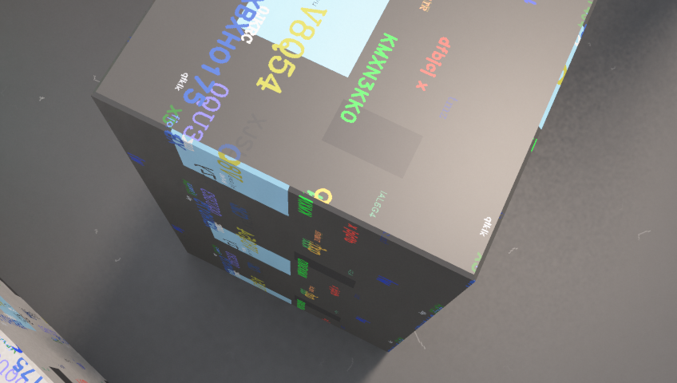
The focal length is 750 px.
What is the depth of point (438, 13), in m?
0.144
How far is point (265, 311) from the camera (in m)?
0.254
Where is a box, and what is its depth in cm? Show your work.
Pixel: (341, 140)
Endpoints: (138, 22), (516, 186)
Size in the image = sqrt((516 - 138)^2 + (186 - 22)^2) = 412 px
Real size ≈ 7.6 cm
Depth = focal length * real size / size in the image = 750 * 7.6 / 412 = 13.8 cm
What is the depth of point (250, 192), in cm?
14.6
